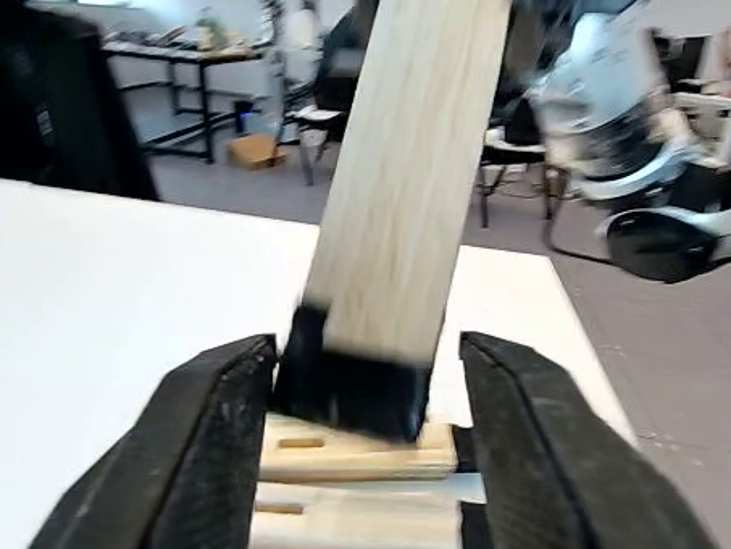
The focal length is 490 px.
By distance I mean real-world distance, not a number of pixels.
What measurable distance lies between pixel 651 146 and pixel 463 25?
9.27 inches

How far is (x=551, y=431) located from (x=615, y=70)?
0.28 meters

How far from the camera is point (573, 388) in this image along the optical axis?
0.07 metres

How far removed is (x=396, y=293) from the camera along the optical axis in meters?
0.10

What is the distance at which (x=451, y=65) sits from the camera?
115mm

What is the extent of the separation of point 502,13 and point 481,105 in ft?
0.08

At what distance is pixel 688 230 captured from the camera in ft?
0.97

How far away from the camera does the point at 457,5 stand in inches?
4.69

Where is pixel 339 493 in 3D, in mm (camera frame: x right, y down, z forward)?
(-15, 124, 267)

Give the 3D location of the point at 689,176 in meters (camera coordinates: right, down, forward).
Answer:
(0.190, -0.057, 0.299)

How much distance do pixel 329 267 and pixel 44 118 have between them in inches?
41.25

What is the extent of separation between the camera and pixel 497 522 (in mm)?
76

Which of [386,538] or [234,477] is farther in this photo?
[386,538]

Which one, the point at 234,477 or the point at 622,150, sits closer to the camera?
the point at 234,477

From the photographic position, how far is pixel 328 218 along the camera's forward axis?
4.21 inches

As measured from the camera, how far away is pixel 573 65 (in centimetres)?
28.3

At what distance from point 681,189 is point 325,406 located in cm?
29.3

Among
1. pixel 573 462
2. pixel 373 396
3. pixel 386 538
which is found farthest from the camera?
pixel 386 538

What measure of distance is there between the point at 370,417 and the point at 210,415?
0.04m

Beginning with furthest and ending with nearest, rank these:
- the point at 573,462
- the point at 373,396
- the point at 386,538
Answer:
the point at 386,538
the point at 373,396
the point at 573,462

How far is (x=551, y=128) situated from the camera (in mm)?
316

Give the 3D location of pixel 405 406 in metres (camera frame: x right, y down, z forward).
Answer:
(0.008, 0.027, 0.097)

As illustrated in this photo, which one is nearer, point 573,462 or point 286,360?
point 573,462
